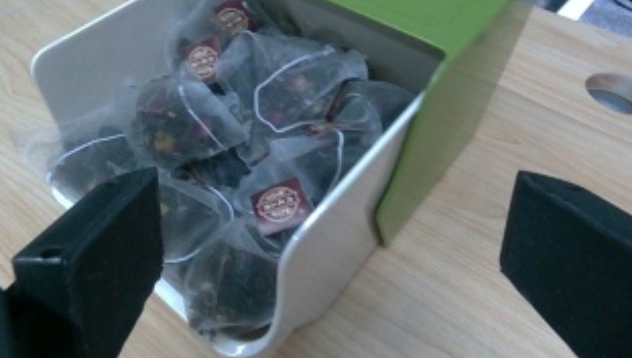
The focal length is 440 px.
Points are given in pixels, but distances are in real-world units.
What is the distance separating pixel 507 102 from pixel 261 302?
0.860ft

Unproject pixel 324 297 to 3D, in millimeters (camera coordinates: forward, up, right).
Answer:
(200, -53, 3)

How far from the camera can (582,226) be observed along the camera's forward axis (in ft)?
0.253

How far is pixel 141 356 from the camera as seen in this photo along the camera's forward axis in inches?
8.08

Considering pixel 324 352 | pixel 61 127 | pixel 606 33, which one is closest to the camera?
pixel 61 127

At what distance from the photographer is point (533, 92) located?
346mm

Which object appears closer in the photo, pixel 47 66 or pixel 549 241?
pixel 549 241

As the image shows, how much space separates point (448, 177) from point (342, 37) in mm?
119

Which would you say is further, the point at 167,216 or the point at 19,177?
the point at 19,177

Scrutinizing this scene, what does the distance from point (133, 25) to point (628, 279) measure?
201mm

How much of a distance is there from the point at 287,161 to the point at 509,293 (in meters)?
0.148

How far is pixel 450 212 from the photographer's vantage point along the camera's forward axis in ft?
0.883

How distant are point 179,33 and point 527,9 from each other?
0.560ft

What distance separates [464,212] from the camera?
0.885 ft

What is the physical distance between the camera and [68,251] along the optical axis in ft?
0.202

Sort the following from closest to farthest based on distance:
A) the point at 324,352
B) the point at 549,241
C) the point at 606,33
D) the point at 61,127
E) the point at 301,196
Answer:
the point at 549,241 < the point at 301,196 < the point at 61,127 < the point at 324,352 < the point at 606,33

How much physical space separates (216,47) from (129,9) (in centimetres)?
4.1

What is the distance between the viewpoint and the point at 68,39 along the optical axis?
17.5 centimetres

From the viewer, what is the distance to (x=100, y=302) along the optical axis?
0.068 m

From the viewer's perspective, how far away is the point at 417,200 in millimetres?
249

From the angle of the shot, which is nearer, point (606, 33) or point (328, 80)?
point (328, 80)

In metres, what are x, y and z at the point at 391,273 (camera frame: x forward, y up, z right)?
(0.241, -0.051, 0.040)

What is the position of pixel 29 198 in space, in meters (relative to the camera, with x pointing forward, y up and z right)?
(0.258, -0.012, -0.175)
